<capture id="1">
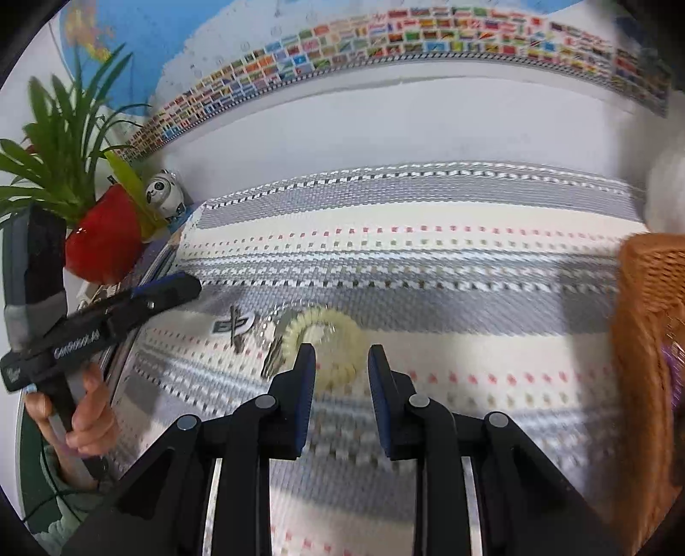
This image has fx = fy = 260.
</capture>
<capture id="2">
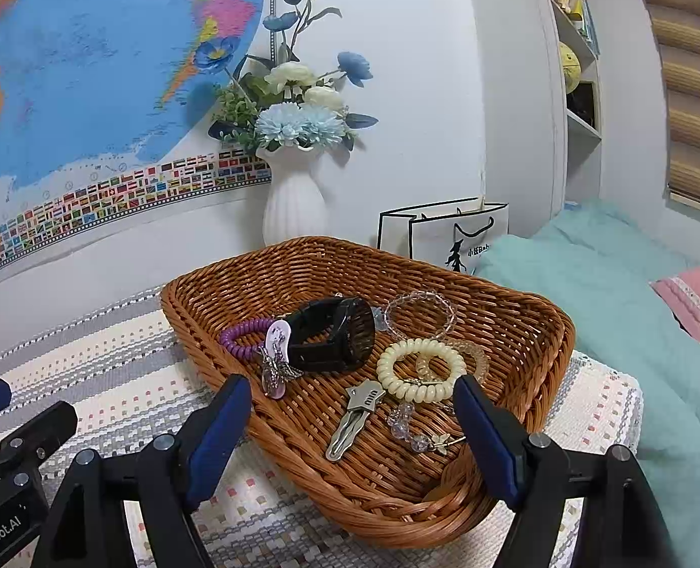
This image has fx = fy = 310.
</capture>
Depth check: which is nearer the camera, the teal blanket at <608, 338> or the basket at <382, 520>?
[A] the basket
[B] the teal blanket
A

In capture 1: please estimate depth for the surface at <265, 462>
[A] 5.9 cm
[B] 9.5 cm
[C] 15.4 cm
A

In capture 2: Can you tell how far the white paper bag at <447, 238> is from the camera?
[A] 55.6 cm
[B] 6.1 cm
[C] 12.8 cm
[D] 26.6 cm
A

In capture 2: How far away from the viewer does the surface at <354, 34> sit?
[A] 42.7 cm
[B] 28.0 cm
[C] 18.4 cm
A

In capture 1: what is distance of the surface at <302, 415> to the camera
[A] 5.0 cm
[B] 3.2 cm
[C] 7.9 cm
C

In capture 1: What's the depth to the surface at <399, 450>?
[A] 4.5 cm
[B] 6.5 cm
B

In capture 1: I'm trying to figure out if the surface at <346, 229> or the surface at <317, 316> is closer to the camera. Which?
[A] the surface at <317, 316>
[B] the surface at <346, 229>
A

